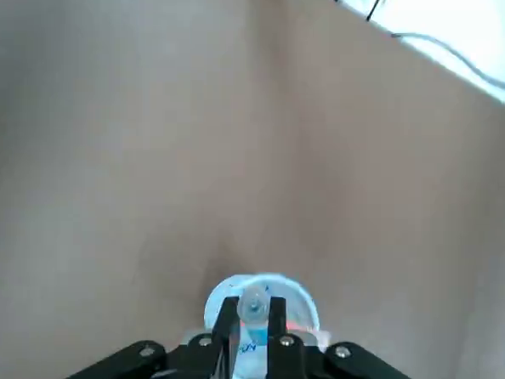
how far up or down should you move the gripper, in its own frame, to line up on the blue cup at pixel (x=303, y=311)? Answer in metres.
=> down: 0.025
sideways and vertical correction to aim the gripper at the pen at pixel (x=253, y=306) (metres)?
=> left: 0.001, up: 0.006
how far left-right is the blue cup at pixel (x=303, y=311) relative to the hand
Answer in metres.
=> right: 0.027
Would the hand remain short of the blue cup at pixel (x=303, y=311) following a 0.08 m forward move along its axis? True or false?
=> false
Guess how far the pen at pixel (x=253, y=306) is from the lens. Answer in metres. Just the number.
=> 0.153
